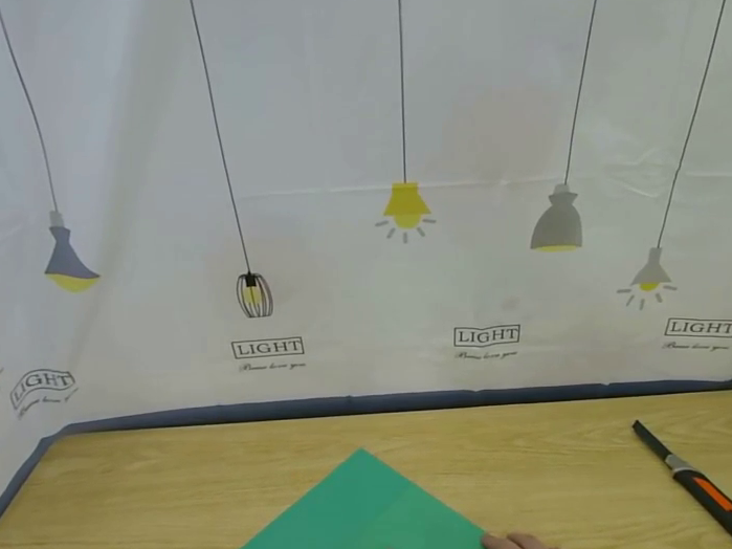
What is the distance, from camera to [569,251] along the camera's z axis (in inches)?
25.04

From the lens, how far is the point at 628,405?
28.75 inches

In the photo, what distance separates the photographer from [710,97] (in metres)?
0.520

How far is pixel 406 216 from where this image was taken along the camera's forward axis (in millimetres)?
610

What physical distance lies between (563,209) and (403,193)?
0.633ft

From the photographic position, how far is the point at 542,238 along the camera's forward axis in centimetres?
62.8

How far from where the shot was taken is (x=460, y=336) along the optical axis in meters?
0.700

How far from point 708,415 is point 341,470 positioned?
49.9 cm

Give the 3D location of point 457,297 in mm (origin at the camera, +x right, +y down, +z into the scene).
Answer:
(119, 32, 672)

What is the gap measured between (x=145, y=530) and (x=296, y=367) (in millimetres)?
262

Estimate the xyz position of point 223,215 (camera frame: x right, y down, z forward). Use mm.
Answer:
(-160, -74, 607)

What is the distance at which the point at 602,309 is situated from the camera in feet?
2.223

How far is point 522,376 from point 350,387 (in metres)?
0.245

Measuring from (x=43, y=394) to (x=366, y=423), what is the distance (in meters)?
0.414

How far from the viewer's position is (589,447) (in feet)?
2.134

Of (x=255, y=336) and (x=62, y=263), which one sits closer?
(x=62, y=263)

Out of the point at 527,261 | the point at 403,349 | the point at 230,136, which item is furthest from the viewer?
the point at 403,349

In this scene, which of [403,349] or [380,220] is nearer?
[380,220]

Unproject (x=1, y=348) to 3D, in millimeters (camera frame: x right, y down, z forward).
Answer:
(-424, 95, 649)

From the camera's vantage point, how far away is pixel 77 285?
2.066ft

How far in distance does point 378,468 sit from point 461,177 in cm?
40.9

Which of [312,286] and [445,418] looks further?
[445,418]

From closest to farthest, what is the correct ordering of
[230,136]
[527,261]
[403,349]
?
1. [230,136]
2. [527,261]
3. [403,349]
